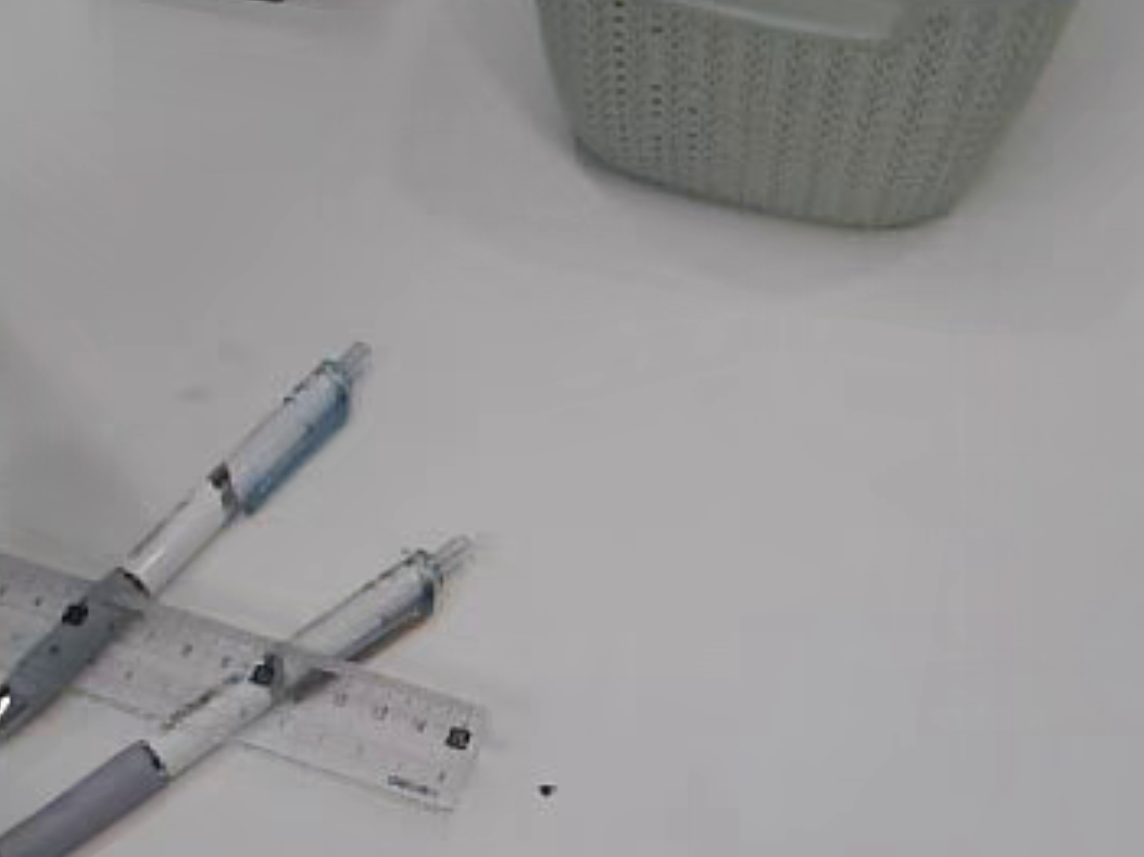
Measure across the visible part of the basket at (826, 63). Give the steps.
True span ~ 13.2 cm
Edge pixels: (552, 65), (1041, 65)
Span in the image = 1041 - 552 = 489 px
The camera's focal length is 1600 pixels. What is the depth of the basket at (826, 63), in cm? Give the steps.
Depth = focal length * true span / span in the image = 1600 * 13.2 / 489 = 43.2 cm
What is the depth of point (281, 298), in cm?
46.0
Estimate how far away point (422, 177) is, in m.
0.486
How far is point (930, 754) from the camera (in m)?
0.381
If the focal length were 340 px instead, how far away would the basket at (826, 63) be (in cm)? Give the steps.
Depth = focal length * true span / span in the image = 340 * 13.2 / 489 = 9.2 cm
